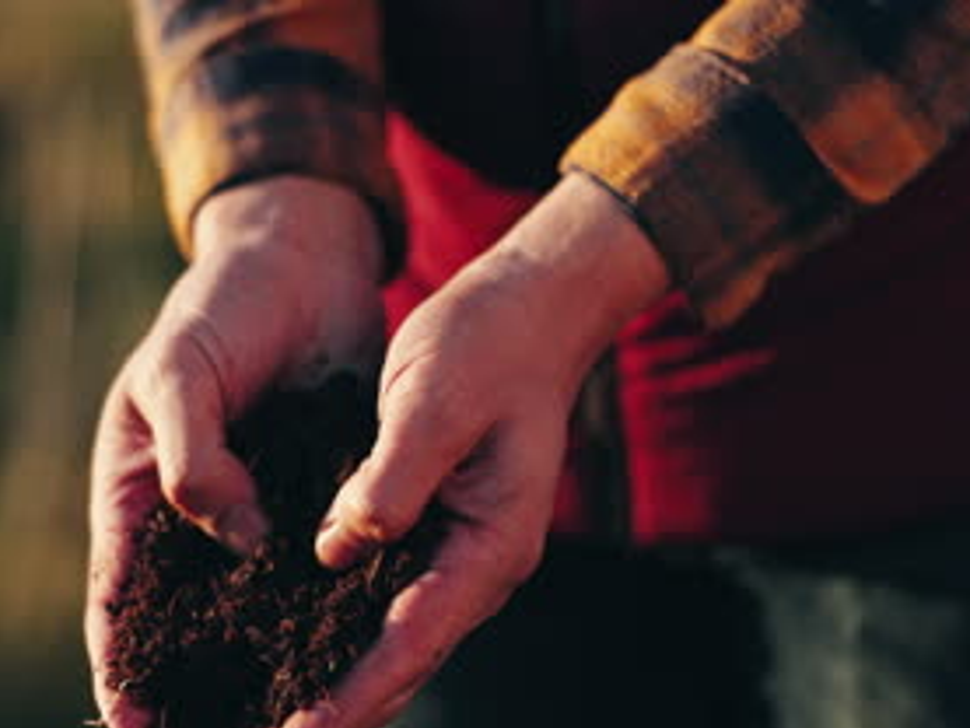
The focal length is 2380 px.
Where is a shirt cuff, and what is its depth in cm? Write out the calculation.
Pixel: (712, 180)
Edge pixels: (625, 85), (786, 264)
Size in pixels = √((786 - 625)² + (264 - 85)²) = 241 px
Real size ≈ 7.5 cm
Depth = focal length · real size / size in pixels = 2380 · 7.5 / 241 = 74.1 cm
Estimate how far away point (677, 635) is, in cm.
86.5
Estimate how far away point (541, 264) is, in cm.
74.7
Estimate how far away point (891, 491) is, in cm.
79.5
